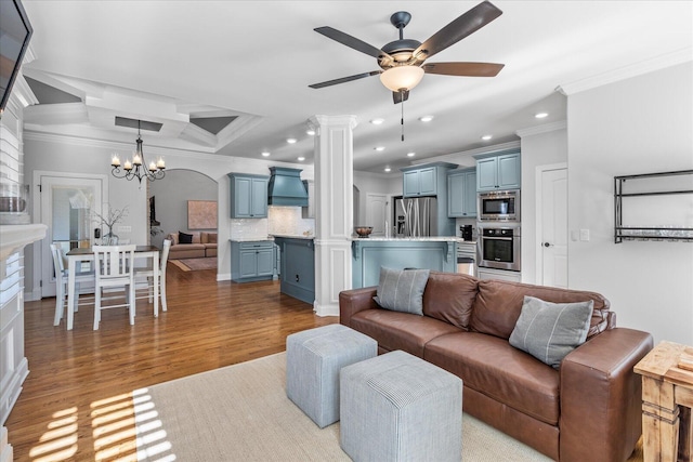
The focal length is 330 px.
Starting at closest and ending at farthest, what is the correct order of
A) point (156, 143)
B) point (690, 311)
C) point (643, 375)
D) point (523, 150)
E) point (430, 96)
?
point (643, 375) < point (690, 311) < point (430, 96) < point (523, 150) < point (156, 143)

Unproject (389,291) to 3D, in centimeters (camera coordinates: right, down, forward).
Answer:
(38, 54, 295)

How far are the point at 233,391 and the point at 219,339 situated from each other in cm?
121

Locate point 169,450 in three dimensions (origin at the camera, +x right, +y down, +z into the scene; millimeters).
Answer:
(-953, 1184, 1789)

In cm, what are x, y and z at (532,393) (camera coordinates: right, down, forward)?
(93, 81, 166)

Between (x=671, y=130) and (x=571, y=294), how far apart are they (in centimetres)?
199

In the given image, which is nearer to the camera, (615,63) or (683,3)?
(683,3)

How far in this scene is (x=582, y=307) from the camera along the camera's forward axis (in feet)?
6.03

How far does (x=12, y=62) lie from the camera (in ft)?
4.94

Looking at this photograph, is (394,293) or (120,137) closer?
(394,293)

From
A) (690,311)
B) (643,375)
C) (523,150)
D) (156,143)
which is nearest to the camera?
(643,375)

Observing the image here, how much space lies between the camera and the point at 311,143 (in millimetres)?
5922

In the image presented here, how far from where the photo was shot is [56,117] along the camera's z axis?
4875mm

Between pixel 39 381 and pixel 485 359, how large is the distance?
3.25m

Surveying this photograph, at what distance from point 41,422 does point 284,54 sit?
310 cm

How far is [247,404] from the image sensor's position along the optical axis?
223 centimetres

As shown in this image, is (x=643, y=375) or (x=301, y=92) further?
(x=301, y=92)

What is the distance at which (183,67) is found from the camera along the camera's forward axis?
9.98 feet

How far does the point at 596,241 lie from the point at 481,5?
2712 mm

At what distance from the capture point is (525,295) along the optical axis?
226 centimetres

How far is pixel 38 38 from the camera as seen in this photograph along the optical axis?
2.53 metres

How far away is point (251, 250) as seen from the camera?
690 centimetres

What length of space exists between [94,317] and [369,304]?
3353 mm
